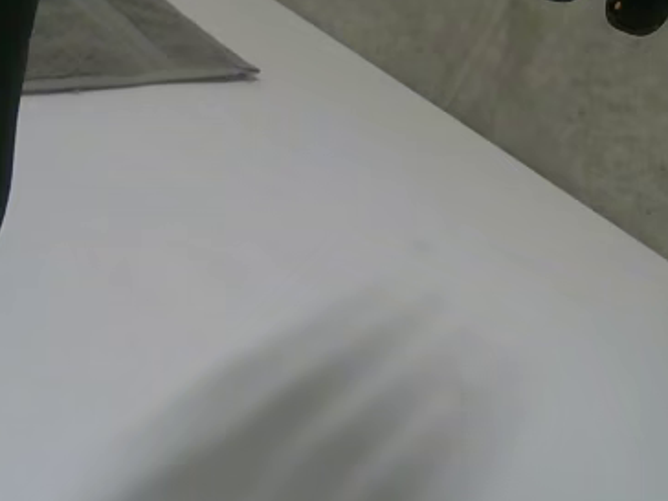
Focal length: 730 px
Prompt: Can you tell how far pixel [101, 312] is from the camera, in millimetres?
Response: 285 millimetres

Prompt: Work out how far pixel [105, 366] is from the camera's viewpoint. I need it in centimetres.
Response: 26.5 centimetres

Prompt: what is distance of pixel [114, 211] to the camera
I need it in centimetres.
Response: 33.8 centimetres

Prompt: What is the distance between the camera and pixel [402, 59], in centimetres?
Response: 69.7 centimetres

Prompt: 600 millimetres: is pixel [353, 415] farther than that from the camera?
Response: no

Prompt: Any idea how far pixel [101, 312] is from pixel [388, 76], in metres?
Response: 0.487 metres

